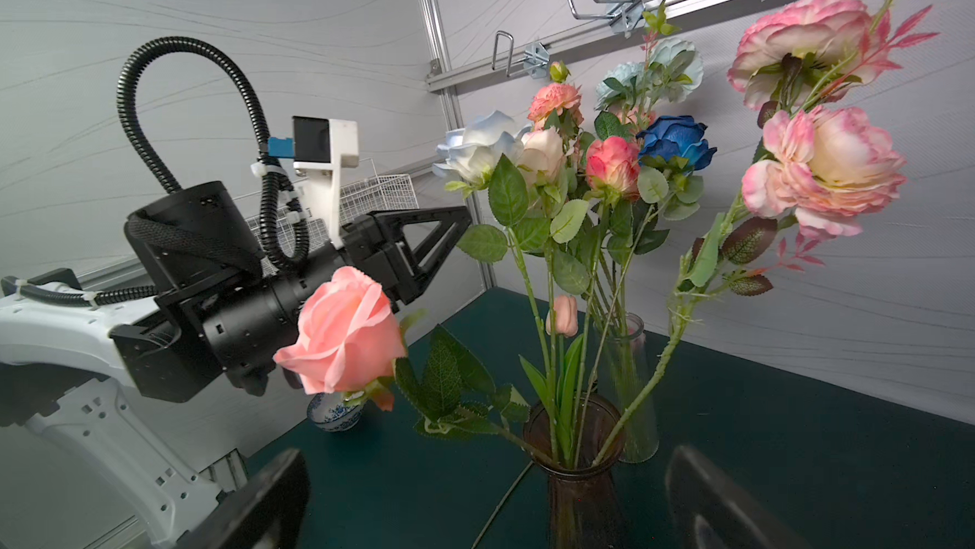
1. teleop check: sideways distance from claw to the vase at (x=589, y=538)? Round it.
Right: 11 cm.
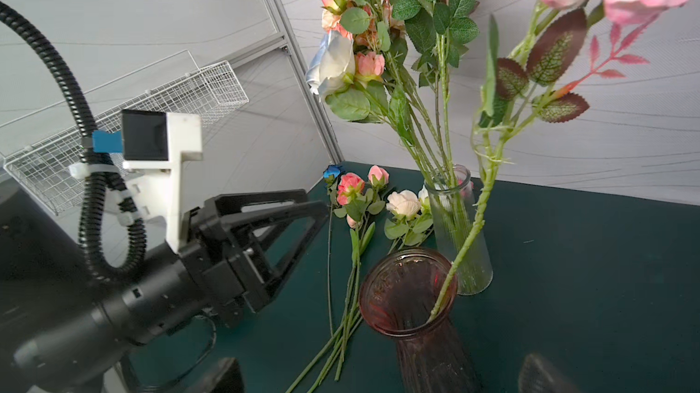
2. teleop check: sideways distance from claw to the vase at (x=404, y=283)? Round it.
Right: 3 cm.
